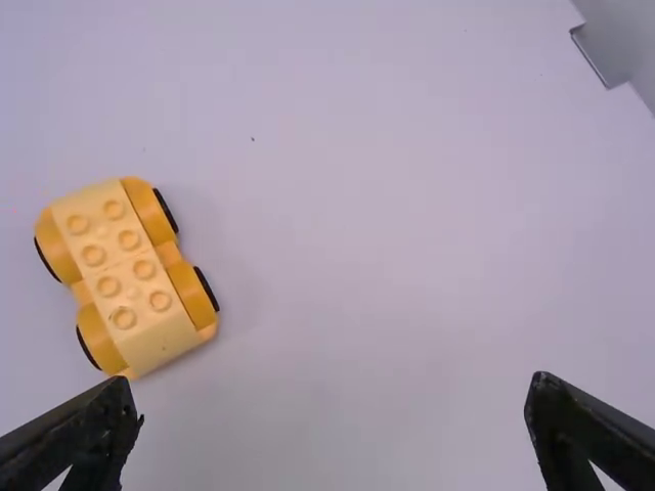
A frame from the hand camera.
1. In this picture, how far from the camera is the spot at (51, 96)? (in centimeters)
~22.8 centimeters
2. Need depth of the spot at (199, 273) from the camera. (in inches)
~7.8 inches
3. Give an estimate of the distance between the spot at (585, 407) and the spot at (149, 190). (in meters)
~0.194 meters
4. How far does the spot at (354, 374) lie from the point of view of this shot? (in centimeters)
~22.8 centimeters
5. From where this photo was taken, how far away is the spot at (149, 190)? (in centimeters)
~19.8 centimeters
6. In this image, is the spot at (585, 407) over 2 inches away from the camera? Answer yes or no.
Yes
